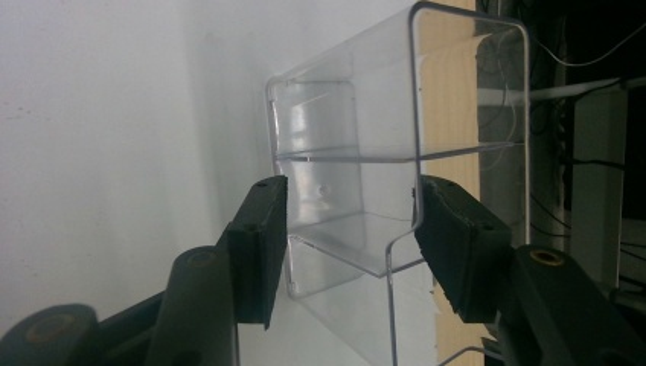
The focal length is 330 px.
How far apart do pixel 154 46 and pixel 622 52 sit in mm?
1491

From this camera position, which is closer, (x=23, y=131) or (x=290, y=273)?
(x=23, y=131)

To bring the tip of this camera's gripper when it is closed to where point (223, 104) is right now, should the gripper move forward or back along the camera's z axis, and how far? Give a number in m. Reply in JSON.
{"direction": "forward", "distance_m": 0.047}

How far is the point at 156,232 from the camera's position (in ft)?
0.486

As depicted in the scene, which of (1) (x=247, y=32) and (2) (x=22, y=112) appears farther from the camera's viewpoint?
(1) (x=247, y=32)

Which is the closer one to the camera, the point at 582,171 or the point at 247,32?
the point at 247,32

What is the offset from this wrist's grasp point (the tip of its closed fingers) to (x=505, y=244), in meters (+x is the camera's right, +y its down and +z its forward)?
(0.030, 0.005, -0.042)

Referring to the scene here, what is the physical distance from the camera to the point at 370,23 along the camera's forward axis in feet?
0.660

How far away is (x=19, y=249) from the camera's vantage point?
0.407ft

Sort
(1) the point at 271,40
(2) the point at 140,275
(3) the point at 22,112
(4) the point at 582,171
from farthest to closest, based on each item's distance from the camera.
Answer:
(4) the point at 582,171
(1) the point at 271,40
(2) the point at 140,275
(3) the point at 22,112

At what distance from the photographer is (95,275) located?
0.450 feet

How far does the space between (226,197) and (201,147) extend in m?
0.027

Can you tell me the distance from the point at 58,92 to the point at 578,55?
1.579 m

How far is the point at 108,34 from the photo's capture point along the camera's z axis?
133 millimetres

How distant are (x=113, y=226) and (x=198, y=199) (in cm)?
3.6

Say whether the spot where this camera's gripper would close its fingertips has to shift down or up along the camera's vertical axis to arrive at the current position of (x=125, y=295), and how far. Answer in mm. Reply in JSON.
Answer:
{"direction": "down", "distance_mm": 41}

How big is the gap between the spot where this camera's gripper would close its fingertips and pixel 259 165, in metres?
0.074

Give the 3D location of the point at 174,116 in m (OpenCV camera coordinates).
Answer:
(-0.066, -0.030, 0.148)

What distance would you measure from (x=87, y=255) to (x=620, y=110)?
1326 mm

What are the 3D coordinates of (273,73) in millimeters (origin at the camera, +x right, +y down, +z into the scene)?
(-25, -57, 171)

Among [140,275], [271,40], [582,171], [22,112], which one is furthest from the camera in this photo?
[582,171]

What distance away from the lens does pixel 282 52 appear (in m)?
0.173

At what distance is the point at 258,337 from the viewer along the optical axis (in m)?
0.179

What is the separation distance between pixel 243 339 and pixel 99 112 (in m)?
0.128

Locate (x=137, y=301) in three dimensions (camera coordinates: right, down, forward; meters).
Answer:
(-0.082, 0.053, 0.147)

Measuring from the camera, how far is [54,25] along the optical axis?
12.4 centimetres

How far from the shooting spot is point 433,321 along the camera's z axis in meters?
0.252
